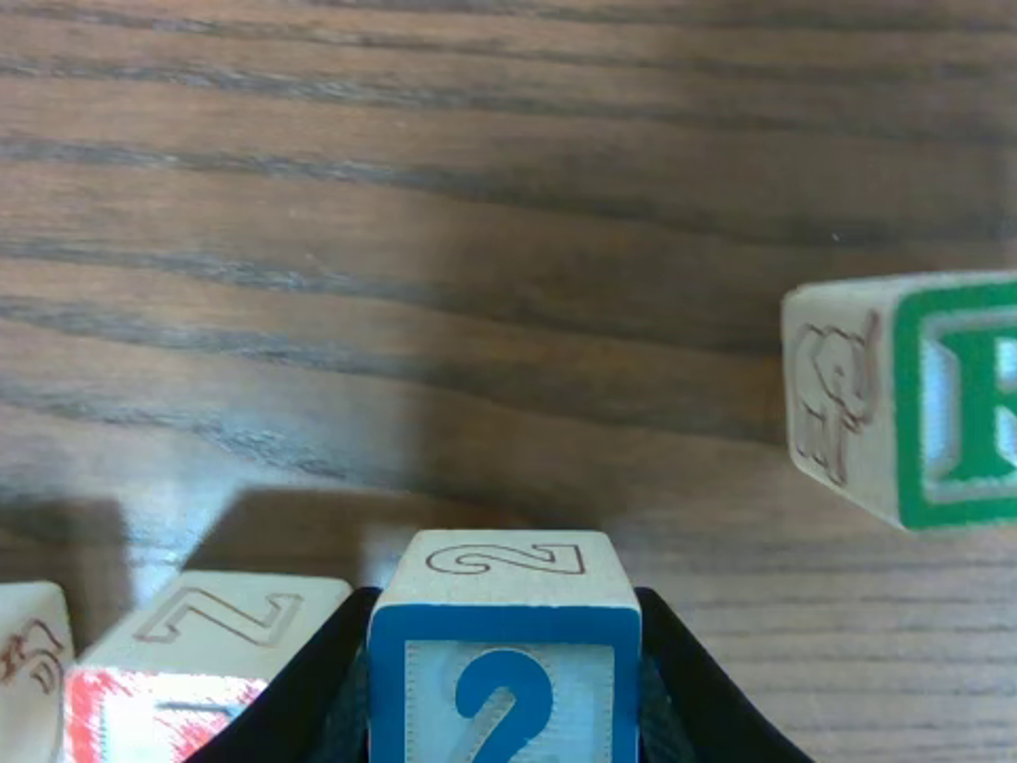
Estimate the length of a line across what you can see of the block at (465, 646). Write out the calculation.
True span ≈ 3.0 cm
Endpoints: (369, 646), (640, 646)
Apparent span = 640 - 369 = 271 px
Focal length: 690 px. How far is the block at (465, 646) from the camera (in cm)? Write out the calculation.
Distance = focal length · true span / apparent span = 690 · 3.0 / 271 = 7.6 cm
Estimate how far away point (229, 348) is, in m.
0.109
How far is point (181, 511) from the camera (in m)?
0.112
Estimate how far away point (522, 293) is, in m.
0.108
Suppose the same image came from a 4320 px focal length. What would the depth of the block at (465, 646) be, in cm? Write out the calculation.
Distance = focal length · true span / apparent span = 4320 · 3.0 / 271 = 47.8 cm
